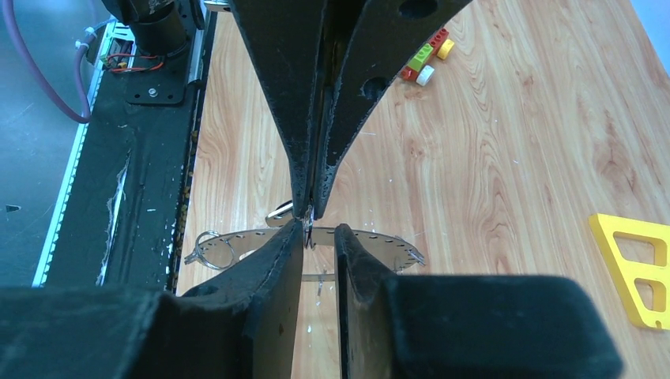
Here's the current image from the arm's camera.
Input: What's nearer the camera in this picture, point (x=235, y=155) or point (x=538, y=118)?
Output: point (x=235, y=155)
Input: i need the depth for point (x=74, y=16)
Report lengths in cm.
Output: 46.9 centimeters
Input: Camera-to-point (x=346, y=257) range (cm)?
Output: 10.1 centimeters
